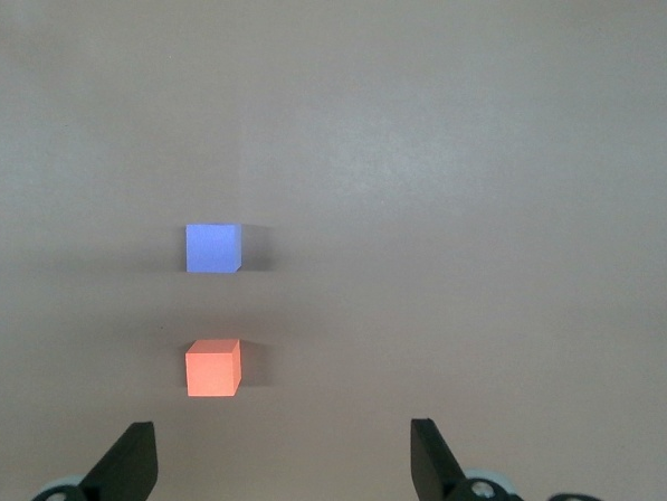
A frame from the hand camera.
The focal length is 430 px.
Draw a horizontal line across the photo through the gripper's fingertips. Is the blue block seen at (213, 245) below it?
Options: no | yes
no
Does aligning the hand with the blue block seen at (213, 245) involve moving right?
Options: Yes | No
No
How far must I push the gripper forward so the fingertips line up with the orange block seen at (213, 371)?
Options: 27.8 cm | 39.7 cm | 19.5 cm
39.7 cm
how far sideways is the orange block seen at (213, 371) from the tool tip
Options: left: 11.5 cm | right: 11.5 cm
left: 11.5 cm
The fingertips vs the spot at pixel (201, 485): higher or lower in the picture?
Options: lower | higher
higher
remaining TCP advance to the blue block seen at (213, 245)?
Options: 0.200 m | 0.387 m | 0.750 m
0.387 m
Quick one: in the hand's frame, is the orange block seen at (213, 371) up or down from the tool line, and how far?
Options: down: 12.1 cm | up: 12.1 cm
down: 12.1 cm
